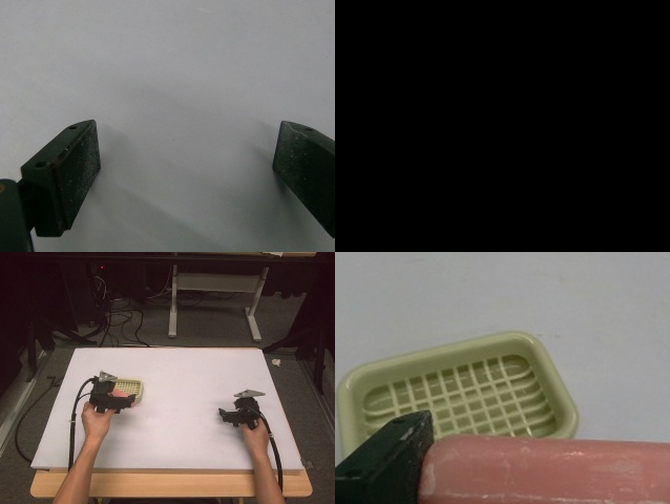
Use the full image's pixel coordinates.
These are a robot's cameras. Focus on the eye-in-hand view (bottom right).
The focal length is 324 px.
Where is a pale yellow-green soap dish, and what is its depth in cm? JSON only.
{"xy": [457, 391], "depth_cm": 19.8}
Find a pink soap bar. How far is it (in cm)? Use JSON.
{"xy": [569, 494], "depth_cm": 7.6}
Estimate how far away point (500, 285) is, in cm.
27.5
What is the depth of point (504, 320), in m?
0.25
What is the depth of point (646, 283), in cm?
29.3
